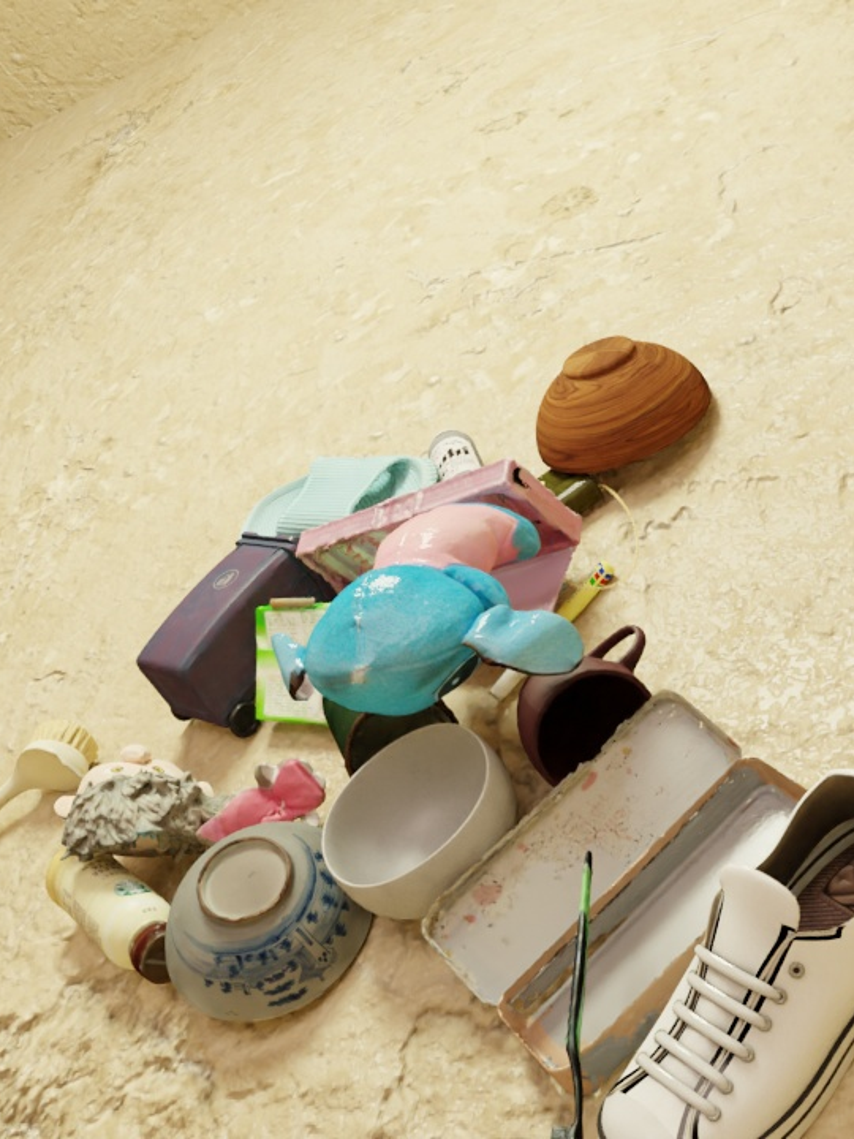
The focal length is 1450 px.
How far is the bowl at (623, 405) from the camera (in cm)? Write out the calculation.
Edge pixels: (538, 406), (710, 405)
True span ≈ 13.8 cm
Apparent span = √((710 − 538)² + (406 − 405)²) = 172 px
Distance from the camera = focal length × true span / apparent span = 1450 × 13.8 / 172 = 116.3 cm
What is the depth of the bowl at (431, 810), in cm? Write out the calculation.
Edge pixels: (488, 744), (344, 891)
True span ≈ 13.4 cm
Apparent span = √((488 − 344)² + (891 − 744)²) = 206 px
Distance from the camera = focal length × true span / apparent span = 1450 × 13.4 / 206 = 94.3 cm
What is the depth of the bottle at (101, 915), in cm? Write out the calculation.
Edge pixels: (45, 874), (167, 973)
True span ≈ 11.6 cm
Apparent span = √((167 − 45)² + (973 − 874)²) = 157 px
Distance from the camera = focal length × true span / apparent span = 1450 × 11.6 / 157 = 107.1 cm
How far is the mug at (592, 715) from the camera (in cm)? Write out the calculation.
Edge pixels: (516, 712), (646, 643)
True span ≈ 9.6 cm
Apparent span = √((646 − 516)² + (712 − 643)²) = 147 px
Distance from the camera = focal length × true span / apparent span = 1450 × 9.6 / 147 = 94.7 cm
